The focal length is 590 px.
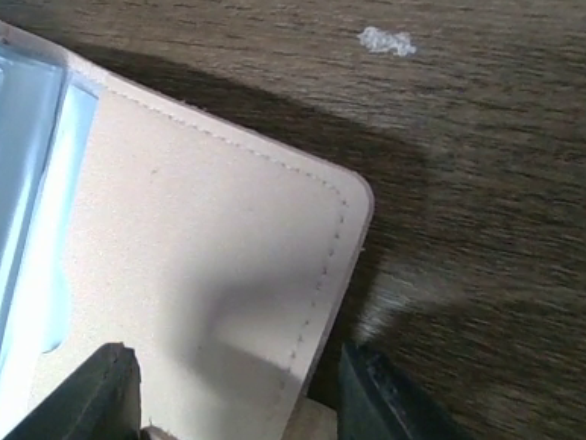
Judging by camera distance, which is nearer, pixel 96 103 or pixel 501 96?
pixel 501 96

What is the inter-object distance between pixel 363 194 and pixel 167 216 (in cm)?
3.6

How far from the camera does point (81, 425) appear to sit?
6.7 centimetres

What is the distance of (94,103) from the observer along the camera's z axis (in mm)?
112

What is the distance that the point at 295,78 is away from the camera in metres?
0.102

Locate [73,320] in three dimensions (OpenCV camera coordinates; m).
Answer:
(-0.045, 0.021, 0.119)

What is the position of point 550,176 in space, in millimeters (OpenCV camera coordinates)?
(36, -6, 87)

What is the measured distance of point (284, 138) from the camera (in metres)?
0.105

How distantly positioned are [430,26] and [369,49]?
1.0 centimetres

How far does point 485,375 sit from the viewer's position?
94mm

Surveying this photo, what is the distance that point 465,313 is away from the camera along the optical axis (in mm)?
94

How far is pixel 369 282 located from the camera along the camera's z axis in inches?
3.96

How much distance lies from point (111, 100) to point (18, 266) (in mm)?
45

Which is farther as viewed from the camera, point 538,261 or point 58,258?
point 58,258

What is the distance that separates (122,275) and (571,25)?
0.276ft

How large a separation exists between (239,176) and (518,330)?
4.7 centimetres

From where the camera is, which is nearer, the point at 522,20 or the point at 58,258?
the point at 522,20

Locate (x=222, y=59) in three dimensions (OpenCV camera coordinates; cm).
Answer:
(-1.3, -3.0, 10.8)

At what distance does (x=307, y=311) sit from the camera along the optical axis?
93 millimetres

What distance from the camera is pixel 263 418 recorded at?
0.098 meters
